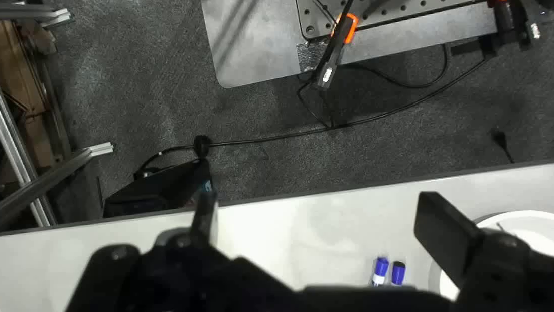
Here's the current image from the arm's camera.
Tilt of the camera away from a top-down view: 9°
